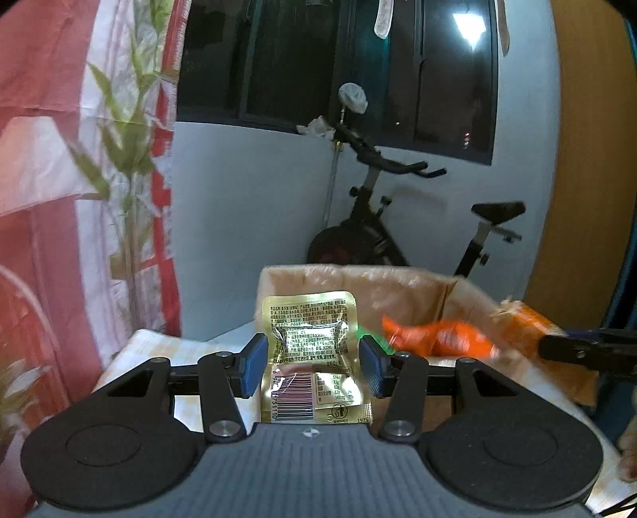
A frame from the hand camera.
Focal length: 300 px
The spot at <142, 439> is how far from the camera in centimetres? Round it. Reply in plain English. The spot at <142, 439> sits about 5 cm away.
The spot at <300, 242> is how far from the camera in centimetres? Round it. Reply in plain English. The spot at <300, 242> sits about 168 cm away.
The spot at <318, 115> is how far from the camera in centimetres? Round it. Reply in plain English. The spot at <318, 115> sits about 165 cm away.
The spot at <318, 358> is how far from the camera in centimetres? Round it. Reply in plain English. The spot at <318, 358> sits about 14 cm away.
The spot at <524, 244> is how far from the camera in centimetres? Round it. Reply in plain English. The spot at <524, 244> sits about 114 cm away.
The spot at <284, 492> is how far from the camera in centimetres? Round it. Reply in plain English. The spot at <284, 492> sits about 4 cm away.
Is the camera more than 59 cm away from the spot at <83, 111>? no
